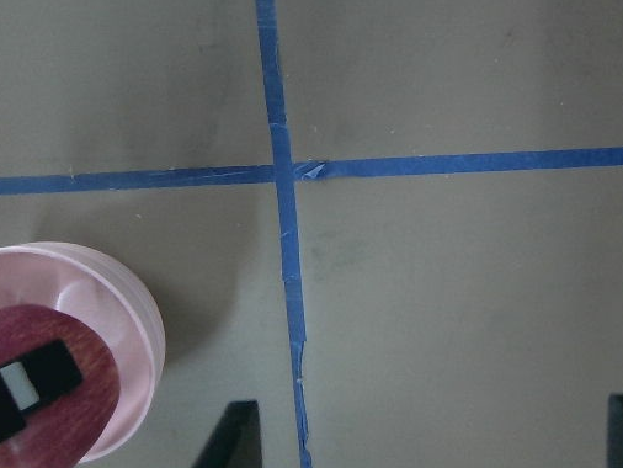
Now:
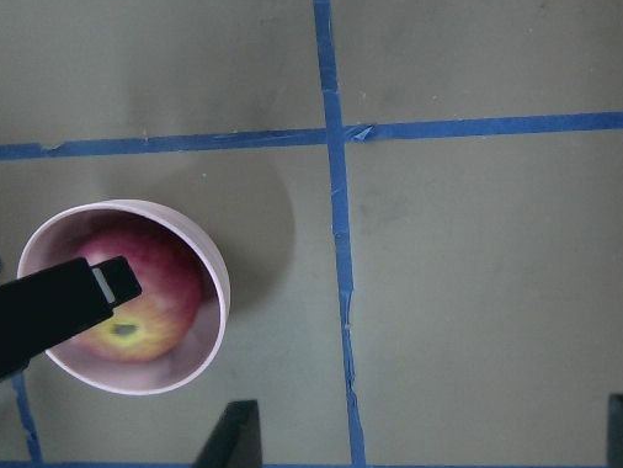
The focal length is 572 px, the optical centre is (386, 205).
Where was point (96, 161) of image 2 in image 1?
[16, 200]
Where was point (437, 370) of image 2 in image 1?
[398, 425]
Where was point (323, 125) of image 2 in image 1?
[270, 161]
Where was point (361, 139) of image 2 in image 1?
[312, 177]
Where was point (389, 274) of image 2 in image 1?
[345, 322]
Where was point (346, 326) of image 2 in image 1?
[298, 380]
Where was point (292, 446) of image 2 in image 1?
out of view
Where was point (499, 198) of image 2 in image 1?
[463, 241]
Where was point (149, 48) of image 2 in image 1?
[75, 76]
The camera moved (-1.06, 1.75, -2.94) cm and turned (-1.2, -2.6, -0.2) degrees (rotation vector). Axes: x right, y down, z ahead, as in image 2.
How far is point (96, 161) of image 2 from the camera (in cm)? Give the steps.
Same point in image 1: (16, 200)
Lens distortion: small
Without the rotation = (16, 200) rotated by (1.2, 2.6, 0.2) degrees = (52, 187)
Parallax in x = 52 - 96 = -44 px
Pixels from centre = 52 - 386 = -334 px
Depth = (focal length * move right - pixels from centre * move ahead) / parallax = (572 * (-1.06) - (-334) * (-2.94)) / (-44) = (-606.32 - 981.96) / (-44) = -1588.28 / (-44) = 36.1 cm
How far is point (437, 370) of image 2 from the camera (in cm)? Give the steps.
Same point in image 1: (398, 425)
Lens distortion: small
Without the rotation = (398, 425) rotated by (1.2, 2.6, 0.2) degrees = (423, 412)
Parallax in y = 412 - 370 = 42 px
Pixels from centre = 412 - 205 = 207 px
Depth = (focal length * move down - pixels from centre * move ahead) / parallax = (572 * 1.75 - 207 * (-2.94)) / 42 = (1001 - (-608.58)) / 42 = 1609.58 / 42 = 38.3 cm
